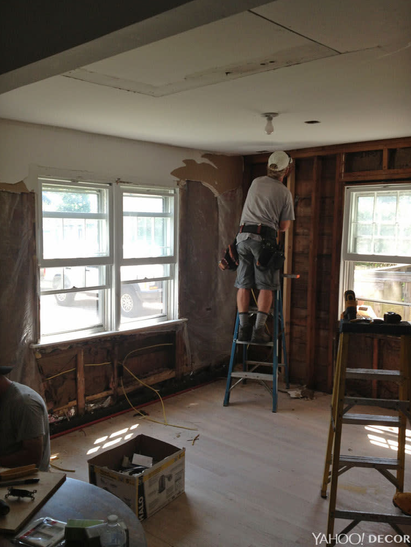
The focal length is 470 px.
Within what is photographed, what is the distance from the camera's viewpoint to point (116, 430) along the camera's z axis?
159 inches

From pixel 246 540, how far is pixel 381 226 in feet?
10.1

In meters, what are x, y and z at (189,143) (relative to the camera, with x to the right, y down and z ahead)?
(-0.15, -1.27, 4.64)

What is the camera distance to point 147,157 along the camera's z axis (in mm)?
4551

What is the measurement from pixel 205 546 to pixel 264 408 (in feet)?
6.77

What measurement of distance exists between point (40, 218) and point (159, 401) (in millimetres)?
2152

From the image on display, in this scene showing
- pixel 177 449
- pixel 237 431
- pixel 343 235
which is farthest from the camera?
pixel 343 235

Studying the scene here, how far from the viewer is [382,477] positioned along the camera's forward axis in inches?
129

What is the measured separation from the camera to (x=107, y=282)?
4.37 meters

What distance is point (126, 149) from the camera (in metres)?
4.36

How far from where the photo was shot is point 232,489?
315cm

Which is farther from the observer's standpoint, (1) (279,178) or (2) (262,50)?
(1) (279,178)

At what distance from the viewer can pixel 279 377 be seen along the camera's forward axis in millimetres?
5312

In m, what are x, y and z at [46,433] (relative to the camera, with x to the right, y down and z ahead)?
(-0.87, 0.87, 2.57)

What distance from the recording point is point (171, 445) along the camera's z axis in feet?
10.2

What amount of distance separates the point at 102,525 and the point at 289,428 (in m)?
2.79

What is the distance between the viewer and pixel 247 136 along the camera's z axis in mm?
4160

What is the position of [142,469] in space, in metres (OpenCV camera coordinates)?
(-0.41, 1.27, 3.05)

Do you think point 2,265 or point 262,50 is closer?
point 262,50

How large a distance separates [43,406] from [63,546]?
1.12 metres

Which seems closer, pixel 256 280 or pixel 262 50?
pixel 262 50

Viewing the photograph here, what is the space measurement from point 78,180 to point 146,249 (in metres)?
1.02

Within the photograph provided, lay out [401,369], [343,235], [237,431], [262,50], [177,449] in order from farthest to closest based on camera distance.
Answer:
[343,235]
[237,431]
[177,449]
[401,369]
[262,50]
